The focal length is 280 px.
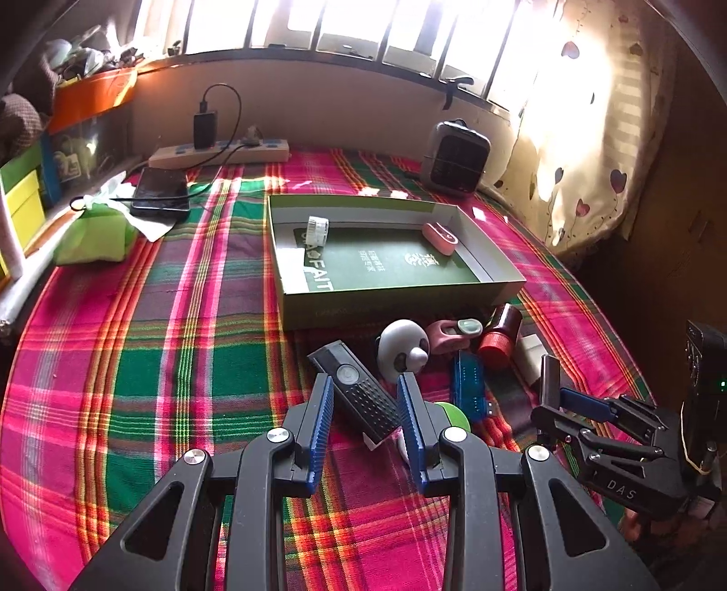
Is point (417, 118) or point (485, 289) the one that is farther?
point (417, 118)

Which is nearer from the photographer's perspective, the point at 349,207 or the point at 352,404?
the point at 352,404

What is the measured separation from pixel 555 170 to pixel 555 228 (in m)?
0.15

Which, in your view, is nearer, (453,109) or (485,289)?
(485,289)

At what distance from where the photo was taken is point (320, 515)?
0.12 meters

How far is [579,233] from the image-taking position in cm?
54.9

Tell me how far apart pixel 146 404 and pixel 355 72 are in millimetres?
634

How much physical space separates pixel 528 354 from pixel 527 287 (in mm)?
148

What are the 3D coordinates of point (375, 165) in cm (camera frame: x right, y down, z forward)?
(2.7, -28.8, 51.0)

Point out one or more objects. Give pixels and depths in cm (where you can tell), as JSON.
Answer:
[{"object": "green cardboard box", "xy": [400, 298], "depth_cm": 20.6}, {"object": "pink clip", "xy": [440, 237], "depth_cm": 30.8}, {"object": "phone", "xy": [161, 191], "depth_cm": 25.9}, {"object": "green pouch", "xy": [96, 237]}, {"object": "white roll", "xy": [317, 228], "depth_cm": 24.9}, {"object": "small heater", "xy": [455, 157], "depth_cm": 42.4}]

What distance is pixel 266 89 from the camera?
1.347ft

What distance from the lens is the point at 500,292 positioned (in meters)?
0.25

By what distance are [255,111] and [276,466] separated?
24.13 inches

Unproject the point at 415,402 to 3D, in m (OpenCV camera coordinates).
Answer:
(0.019, 0.034, 0.097)

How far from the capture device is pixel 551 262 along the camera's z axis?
1.337 feet

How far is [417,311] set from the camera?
0.23 meters

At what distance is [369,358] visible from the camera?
19.6cm

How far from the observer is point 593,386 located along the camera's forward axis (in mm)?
224
